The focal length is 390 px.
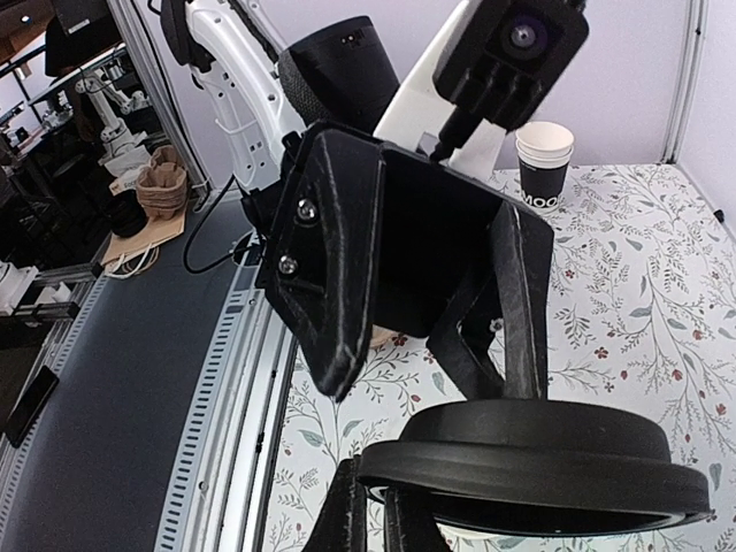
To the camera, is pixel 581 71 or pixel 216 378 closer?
pixel 216 378

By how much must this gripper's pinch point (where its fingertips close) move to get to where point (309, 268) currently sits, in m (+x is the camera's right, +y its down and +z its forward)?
(-0.022, -0.054, 0.039)

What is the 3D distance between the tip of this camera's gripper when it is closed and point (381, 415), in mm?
338

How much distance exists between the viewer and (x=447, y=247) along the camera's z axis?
147 millimetres

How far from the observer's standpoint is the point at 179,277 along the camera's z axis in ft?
2.123

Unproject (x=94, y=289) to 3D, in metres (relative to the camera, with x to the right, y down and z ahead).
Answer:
(-0.579, 0.034, 0.685)

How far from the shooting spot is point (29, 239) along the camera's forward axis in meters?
2.326

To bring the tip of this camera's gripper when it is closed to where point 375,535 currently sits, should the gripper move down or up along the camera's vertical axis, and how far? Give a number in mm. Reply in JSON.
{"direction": "down", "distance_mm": 203}

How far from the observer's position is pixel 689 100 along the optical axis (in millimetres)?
534

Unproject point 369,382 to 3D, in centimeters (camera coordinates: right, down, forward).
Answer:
(0.0, 12.7, 44.5)

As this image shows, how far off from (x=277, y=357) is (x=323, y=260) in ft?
1.292

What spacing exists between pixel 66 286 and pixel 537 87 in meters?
0.956

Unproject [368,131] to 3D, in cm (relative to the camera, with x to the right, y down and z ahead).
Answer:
(-0.1, -7.3, 19.3)

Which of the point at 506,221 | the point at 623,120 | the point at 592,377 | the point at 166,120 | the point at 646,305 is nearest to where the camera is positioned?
the point at 506,221

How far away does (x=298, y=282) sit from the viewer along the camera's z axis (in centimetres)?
13.2

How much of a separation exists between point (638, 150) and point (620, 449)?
0.855 meters

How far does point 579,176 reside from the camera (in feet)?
2.062

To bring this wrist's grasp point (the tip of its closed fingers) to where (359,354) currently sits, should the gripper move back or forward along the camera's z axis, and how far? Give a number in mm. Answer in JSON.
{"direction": "back", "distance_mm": 18}

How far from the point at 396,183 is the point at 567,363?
1.237 ft

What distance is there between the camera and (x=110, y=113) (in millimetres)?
1053

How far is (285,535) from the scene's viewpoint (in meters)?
0.335

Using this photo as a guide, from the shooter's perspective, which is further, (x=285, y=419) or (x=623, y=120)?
(x=623, y=120)

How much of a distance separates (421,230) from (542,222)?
4.5 cm

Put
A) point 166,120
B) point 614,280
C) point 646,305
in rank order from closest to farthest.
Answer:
point 646,305
point 614,280
point 166,120

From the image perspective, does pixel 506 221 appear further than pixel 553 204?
No

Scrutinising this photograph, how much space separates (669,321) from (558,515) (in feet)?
1.501

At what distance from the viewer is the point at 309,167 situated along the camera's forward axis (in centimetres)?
12.4
